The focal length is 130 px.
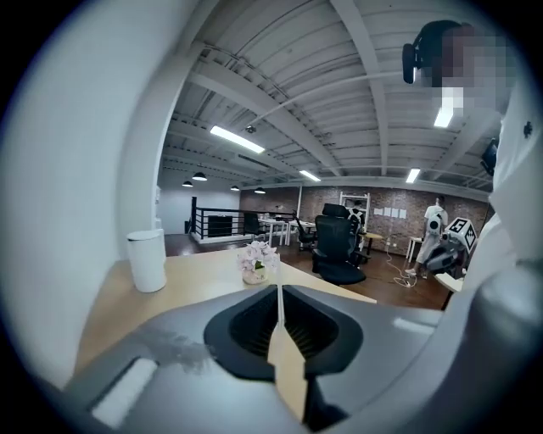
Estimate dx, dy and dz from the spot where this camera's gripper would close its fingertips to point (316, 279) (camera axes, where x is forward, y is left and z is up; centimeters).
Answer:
(53.2, -22.2, -27.2)

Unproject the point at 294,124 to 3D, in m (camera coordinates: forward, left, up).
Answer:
(2.146, -0.397, 1.861)

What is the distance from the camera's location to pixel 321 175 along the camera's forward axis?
478.6cm

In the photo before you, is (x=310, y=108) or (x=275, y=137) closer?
(x=310, y=108)

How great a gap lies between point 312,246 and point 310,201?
2.290 metres

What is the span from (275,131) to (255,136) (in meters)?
0.583

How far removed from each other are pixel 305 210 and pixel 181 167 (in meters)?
5.422

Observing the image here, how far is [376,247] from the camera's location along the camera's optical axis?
3.745m

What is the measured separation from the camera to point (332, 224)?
149.3 centimetres

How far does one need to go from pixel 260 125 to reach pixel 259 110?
3.184 ft

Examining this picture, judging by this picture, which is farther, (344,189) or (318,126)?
(344,189)

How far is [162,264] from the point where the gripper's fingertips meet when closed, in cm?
57.2

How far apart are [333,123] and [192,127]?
3200 millimetres

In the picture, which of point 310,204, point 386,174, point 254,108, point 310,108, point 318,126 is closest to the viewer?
point 254,108

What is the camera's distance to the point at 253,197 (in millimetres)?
6168

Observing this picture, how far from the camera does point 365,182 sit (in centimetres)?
386.7

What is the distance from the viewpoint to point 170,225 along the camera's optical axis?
3927 millimetres

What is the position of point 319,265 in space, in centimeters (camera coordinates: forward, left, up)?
(132.9, -49.6, -51.1)

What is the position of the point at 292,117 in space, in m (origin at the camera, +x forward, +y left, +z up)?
(2.033, -0.336, 1.931)

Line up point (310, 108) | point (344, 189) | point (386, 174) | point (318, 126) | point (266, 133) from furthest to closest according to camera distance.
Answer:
point (344, 189)
point (386, 174)
point (266, 133)
point (318, 126)
point (310, 108)

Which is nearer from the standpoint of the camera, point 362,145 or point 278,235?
point 362,145

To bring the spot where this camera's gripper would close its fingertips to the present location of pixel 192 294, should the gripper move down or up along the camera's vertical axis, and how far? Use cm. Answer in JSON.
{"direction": "down", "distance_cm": 23.5}

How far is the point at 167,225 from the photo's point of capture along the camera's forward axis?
3868 millimetres

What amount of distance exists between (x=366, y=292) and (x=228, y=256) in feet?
6.849

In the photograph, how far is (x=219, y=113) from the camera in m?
2.047

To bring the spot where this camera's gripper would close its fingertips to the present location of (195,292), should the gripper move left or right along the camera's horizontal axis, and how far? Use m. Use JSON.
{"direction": "left", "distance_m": 0.318}

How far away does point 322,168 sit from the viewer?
3.999 m
